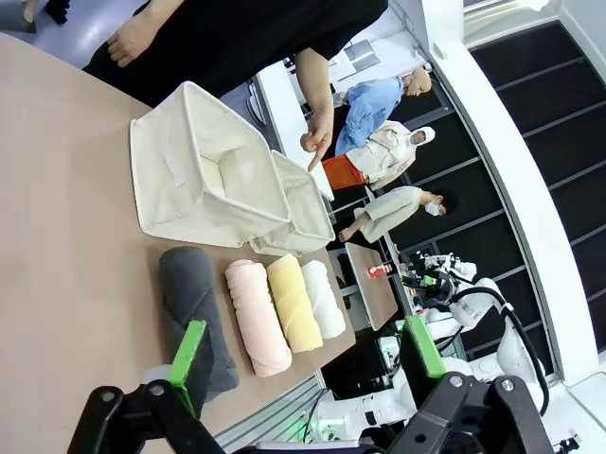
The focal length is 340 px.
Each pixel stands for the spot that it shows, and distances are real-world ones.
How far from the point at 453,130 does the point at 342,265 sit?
2.76 m

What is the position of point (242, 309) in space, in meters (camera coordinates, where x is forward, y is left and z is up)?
(0.593, 0.105, -0.137)

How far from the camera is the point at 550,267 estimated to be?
3206 mm

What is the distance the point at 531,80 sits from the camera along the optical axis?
3.30m

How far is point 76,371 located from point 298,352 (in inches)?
21.90

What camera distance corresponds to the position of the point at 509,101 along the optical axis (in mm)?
3437

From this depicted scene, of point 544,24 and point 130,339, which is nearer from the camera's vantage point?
point 130,339

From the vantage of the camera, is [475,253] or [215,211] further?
[475,253]

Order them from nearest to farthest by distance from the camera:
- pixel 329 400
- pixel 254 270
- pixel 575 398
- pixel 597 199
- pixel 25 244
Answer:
1. pixel 25 244
2. pixel 254 270
3. pixel 329 400
4. pixel 575 398
5. pixel 597 199

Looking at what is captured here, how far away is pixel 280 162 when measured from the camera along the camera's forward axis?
889 millimetres

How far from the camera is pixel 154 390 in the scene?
0.09 m

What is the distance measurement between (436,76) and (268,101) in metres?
3.42

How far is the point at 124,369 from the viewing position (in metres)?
0.36

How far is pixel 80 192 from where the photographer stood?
391 millimetres

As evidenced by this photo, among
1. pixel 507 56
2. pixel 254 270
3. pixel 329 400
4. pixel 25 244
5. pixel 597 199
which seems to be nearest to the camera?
pixel 25 244

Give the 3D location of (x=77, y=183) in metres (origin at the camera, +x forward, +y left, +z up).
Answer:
(0.388, 0.300, 0.065)

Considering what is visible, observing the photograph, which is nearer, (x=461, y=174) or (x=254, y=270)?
(x=254, y=270)

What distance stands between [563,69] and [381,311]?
12.927 feet

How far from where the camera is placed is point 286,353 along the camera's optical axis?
586 mm

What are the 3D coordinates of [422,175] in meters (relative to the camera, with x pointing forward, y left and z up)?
(4.129, -1.527, 0.721)

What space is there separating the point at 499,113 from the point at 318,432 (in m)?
4.01

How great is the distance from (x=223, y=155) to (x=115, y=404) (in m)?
0.71

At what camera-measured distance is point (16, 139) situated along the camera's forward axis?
0.30m
